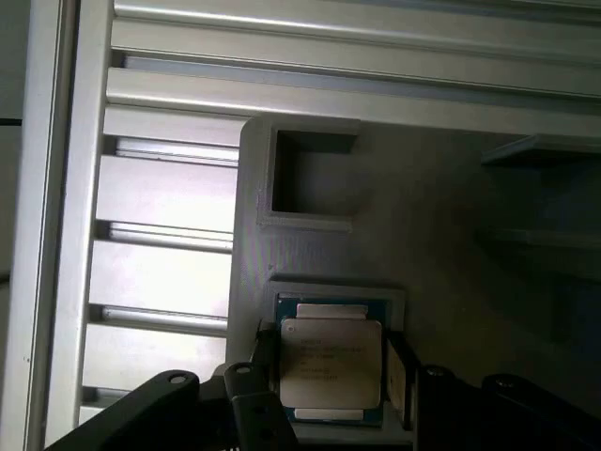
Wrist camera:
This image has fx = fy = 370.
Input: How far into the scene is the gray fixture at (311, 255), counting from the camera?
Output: About 16.4 cm.
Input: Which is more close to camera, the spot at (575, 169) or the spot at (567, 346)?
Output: The spot at (575, 169).
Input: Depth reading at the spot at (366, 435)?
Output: About 15.9 cm.
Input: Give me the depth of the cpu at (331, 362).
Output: About 15.5 cm.
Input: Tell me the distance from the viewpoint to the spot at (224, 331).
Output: About 17.5 cm.
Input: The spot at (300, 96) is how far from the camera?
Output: About 16.9 cm.
